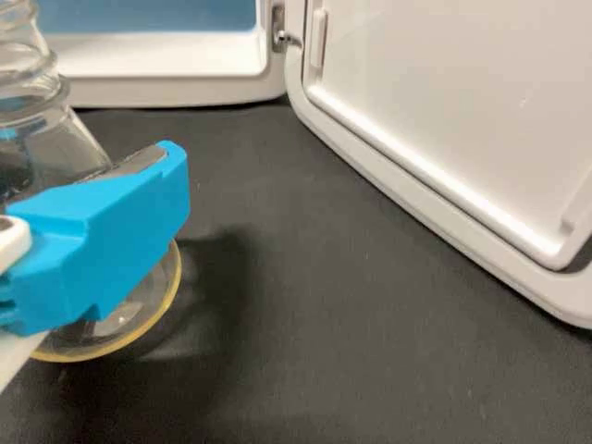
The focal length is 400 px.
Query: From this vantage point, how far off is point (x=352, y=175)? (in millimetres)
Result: 281 mm
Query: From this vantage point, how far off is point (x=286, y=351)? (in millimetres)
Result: 183 mm
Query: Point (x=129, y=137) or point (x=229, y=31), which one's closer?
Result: point (x=129, y=137)
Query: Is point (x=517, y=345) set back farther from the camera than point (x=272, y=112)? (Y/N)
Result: N
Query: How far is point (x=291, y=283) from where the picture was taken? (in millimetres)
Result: 211 mm
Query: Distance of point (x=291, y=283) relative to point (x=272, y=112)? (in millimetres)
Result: 180 mm
